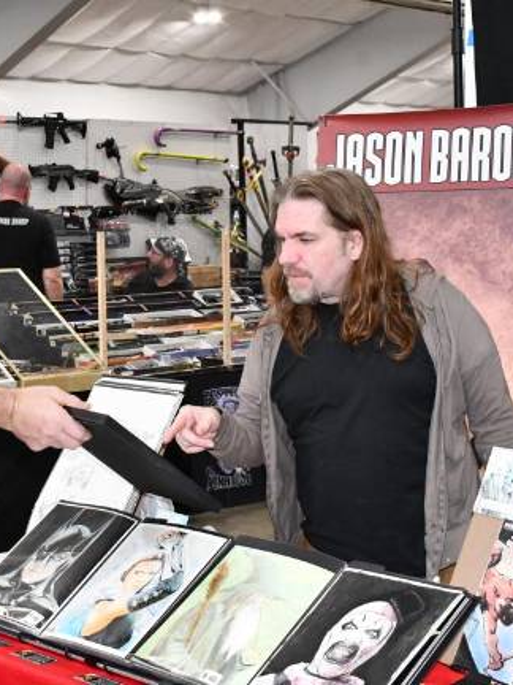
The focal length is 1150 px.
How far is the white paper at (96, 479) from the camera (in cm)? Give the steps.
Edge pixels: (27, 531), (184, 386)
Real size across the view ≈ 41.9 cm
Size in the image = √((184 − 27)² + (531 − 386)²) = 214 px
Distance = focal length × real size ÷ size in the image = 1150 × 41.9 ÷ 214 = 225.2 cm
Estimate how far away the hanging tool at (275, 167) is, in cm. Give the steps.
Edge pixels: (273, 149), (276, 189)
Real size across the view ≈ 37.5 cm
Size in the image = √((276 − 273)² + (189 − 149)²) = 40 px
Distance = focal length × real size ÷ size in the image = 1150 × 37.5 ÷ 40 = 1078.1 cm
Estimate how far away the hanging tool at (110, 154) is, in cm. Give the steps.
Edge pixels: (96, 143), (124, 176)
Real size across the view ≈ 34.3 cm
Size in the image = √((124 − 96)² + (176 − 143)²) = 43 px
Distance = focal length × real size ÷ size in the image = 1150 × 34.3 ÷ 43 = 917.3 cm
